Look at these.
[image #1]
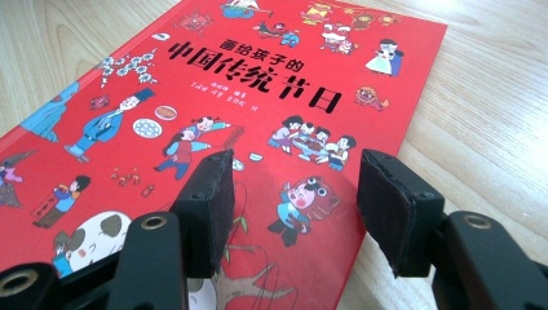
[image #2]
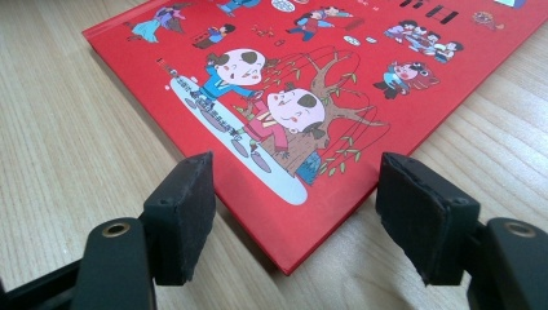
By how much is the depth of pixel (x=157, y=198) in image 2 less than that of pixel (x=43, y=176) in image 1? 0.062 metres
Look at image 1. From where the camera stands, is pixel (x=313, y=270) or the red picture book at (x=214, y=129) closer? pixel (x=313, y=270)
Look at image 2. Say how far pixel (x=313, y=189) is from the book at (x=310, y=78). ~0.055 metres
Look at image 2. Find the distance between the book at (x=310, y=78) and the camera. ~0.125 metres
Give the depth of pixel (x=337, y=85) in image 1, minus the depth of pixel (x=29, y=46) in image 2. -0.030 metres
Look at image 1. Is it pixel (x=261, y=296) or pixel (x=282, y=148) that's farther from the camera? pixel (x=282, y=148)
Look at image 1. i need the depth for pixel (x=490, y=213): ~0.114 metres
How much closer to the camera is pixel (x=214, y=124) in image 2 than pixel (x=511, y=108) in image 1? 0.033 metres
